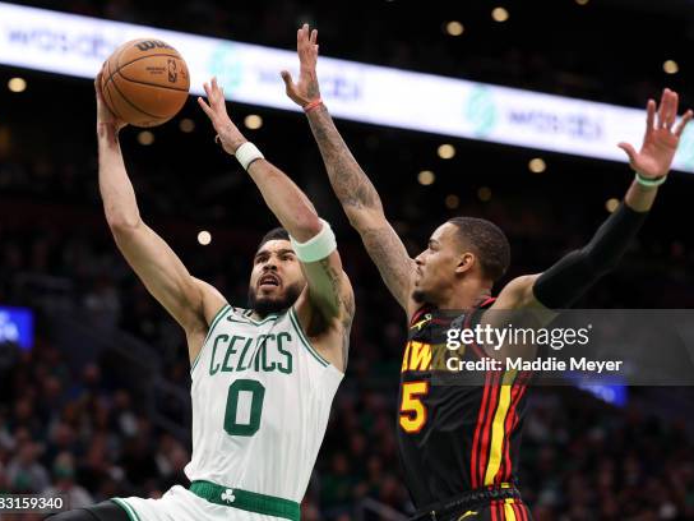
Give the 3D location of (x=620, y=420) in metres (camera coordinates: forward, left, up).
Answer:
(19.95, -4.48, -2.62)

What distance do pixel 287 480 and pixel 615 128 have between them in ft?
46.4

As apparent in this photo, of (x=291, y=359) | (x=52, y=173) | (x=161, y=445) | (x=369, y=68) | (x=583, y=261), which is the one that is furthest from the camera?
(x=52, y=173)

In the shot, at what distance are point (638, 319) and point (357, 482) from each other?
22.7 feet

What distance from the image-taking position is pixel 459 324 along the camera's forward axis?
530 cm

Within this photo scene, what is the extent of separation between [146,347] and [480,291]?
1151 centimetres

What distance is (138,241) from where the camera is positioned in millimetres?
6032

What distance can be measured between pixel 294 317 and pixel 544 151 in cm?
1313

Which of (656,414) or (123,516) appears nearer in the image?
(123,516)

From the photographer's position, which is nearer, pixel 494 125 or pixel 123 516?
pixel 123 516

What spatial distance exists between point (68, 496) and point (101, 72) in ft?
19.8

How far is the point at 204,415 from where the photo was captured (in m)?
5.72

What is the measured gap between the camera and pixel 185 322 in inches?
241

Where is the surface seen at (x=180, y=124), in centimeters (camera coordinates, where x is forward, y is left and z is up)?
(2293, 312, 255)

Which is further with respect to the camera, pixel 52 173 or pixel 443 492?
pixel 52 173

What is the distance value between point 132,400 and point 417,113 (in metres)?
5.97

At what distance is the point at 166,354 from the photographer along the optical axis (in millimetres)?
16920

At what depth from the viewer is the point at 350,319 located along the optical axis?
6.02 metres

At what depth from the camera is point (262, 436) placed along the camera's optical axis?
18.4 feet

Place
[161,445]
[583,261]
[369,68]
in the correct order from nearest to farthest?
[583,261], [161,445], [369,68]

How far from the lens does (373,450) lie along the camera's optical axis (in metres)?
15.6

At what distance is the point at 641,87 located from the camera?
70.7ft

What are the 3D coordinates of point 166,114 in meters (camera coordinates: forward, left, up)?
(6.30, 0.93, 0.75)
